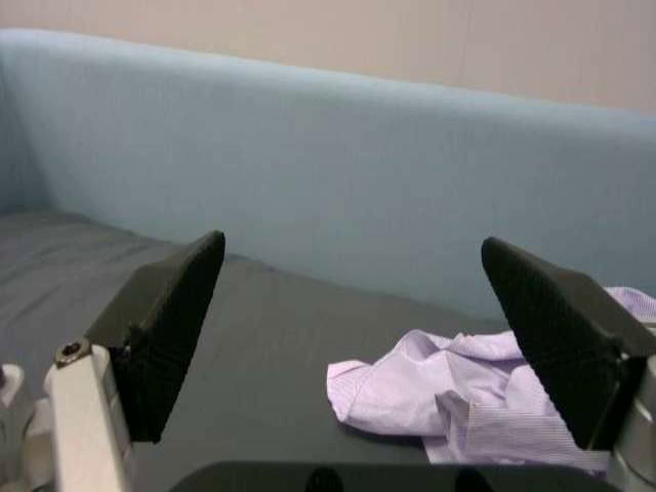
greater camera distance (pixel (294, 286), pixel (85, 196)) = Pixel (85, 196)
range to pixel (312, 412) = 46.3 centimetres
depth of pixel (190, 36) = 78.5 centimetres
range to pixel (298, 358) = 55.2 centimetres
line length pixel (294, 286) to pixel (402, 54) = 43.9 centimetres
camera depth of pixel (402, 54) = 69.9 centimetres
